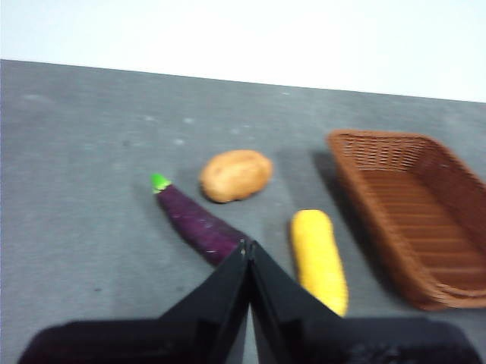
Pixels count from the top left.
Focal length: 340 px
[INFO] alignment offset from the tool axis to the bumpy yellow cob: 3 inches to the right / 5 inches down
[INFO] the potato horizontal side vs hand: Left
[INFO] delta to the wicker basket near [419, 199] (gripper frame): 10 inches to the right / 5 inches down / 14 inches forward
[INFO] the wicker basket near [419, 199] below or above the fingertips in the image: Above
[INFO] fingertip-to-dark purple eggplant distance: 8 inches
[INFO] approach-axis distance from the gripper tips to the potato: 11 inches
